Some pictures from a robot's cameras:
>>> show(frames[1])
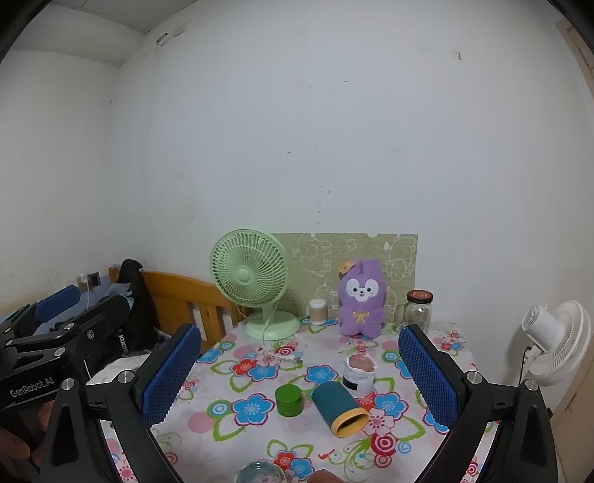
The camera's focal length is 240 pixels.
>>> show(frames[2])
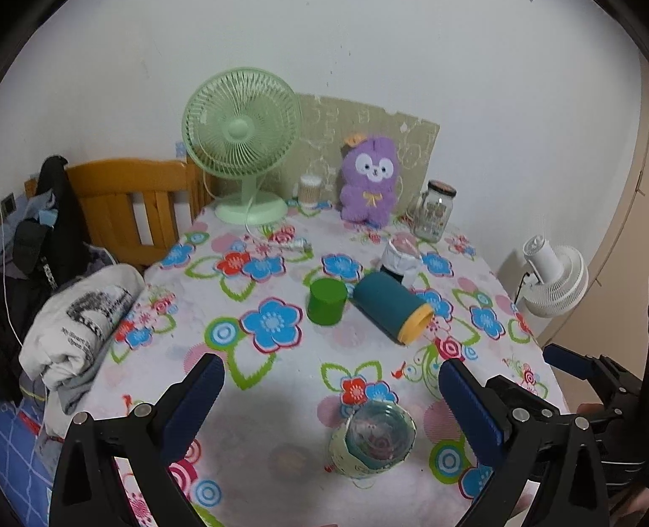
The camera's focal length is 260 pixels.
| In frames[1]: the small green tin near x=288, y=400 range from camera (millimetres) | 352 |
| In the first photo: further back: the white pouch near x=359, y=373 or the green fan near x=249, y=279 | green fan |
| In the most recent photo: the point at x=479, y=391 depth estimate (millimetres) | 74 |
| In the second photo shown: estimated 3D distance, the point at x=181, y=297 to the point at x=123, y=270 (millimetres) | 373 |
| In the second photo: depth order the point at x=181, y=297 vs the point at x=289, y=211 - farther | point at x=289, y=211 |
